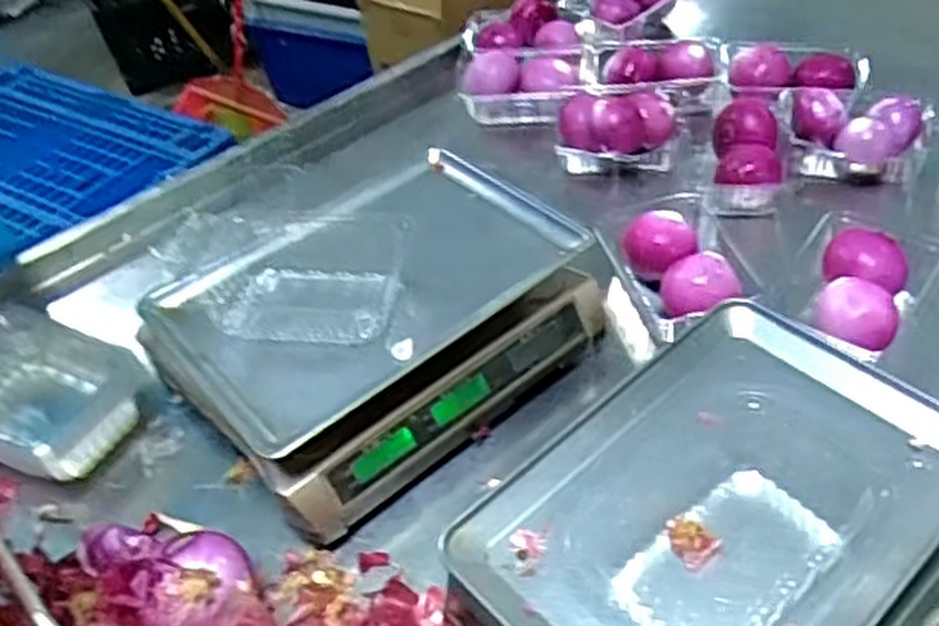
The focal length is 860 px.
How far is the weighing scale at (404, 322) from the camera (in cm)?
78.4
